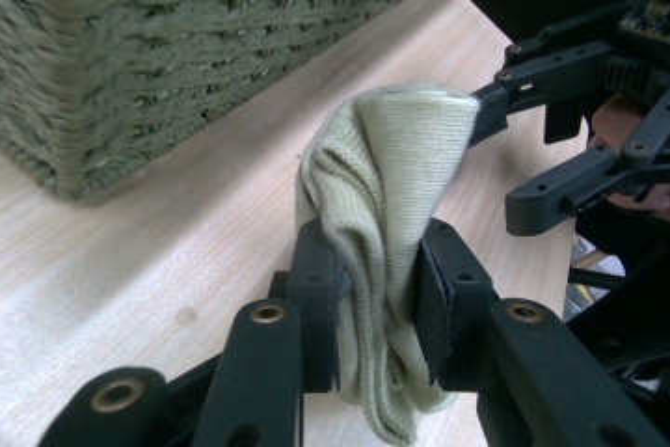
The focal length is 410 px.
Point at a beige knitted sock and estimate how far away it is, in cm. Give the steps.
Location: (388, 144)
Endpoints: (361, 400), (394, 86)
Size in the image = sqrt((394 - 361)^2 + (400 - 86)^2) = 316 px
Actual size ≈ 7.0 cm
Depth = focal length * actual size / size in the image = 410 * 7.0 / 316 = 9.1 cm
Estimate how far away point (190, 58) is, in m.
0.12
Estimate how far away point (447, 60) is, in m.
0.30
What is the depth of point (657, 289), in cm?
32.8
